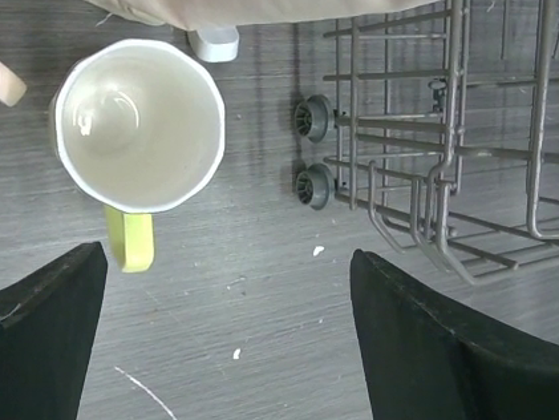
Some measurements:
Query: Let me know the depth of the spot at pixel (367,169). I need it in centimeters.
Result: About 33.8cm.
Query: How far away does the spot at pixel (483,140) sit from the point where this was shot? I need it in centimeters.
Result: About 50.5cm.
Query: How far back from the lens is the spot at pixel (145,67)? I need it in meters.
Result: About 0.277m.
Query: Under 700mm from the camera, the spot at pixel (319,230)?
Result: Yes.
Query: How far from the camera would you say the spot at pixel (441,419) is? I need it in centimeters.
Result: About 8.9cm.
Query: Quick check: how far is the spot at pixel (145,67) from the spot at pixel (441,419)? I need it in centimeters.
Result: About 24.1cm.
